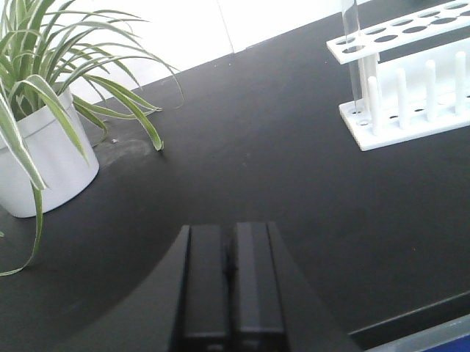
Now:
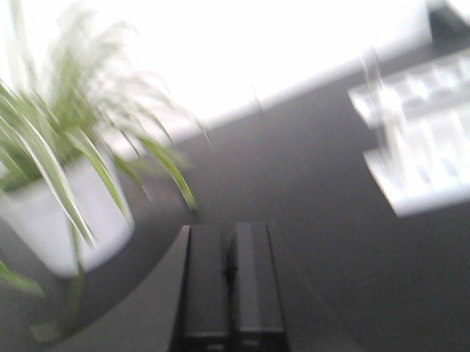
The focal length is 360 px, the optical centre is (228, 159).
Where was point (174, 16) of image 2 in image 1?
out of view
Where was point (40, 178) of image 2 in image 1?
out of view
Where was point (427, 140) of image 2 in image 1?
[401, 81]
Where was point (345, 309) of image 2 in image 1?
[310, 245]
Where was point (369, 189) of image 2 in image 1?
[339, 132]
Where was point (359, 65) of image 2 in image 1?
[336, 7]
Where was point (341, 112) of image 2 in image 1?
[316, 55]
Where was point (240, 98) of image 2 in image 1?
[211, 38]
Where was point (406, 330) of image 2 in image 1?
[368, 264]
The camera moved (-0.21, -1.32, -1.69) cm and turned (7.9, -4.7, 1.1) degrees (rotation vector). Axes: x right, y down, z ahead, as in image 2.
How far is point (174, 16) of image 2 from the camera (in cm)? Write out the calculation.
Same point in image 1: out of view, so can't triangulate
Depth ~ 81.5 cm
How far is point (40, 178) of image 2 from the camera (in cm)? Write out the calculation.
Same point in image 1: out of view, so can't triangulate
Depth ~ 46.7 cm
